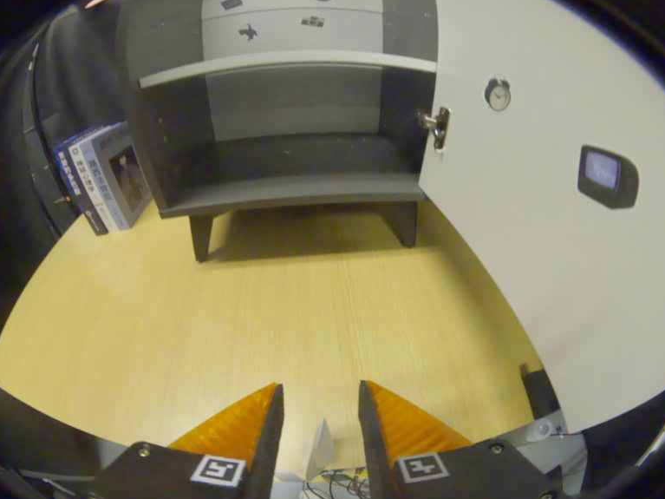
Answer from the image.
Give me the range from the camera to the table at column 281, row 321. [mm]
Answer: 353 mm
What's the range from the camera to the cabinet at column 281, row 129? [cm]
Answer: 63.8 cm
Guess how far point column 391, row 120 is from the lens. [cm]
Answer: 54.9 cm
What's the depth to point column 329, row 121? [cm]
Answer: 64.1 cm
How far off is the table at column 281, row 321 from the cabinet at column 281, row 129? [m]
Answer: 0.533 m
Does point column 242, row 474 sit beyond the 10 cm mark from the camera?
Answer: No
